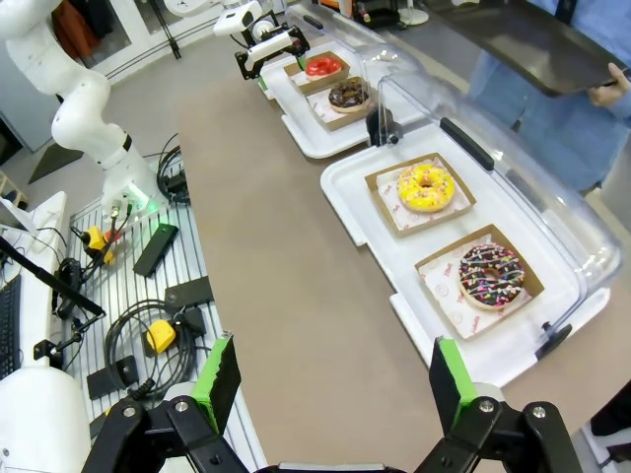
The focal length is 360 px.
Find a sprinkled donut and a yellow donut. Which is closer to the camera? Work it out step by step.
Sprinkled donut: pixel (491, 273), depth: about 43.5 cm
Yellow donut: pixel (426, 186), depth: about 55.9 cm
Depths: 43.5 < 55.9
Closer: sprinkled donut
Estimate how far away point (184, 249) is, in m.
0.83
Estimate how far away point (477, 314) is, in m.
0.44
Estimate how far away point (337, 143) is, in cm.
68.7
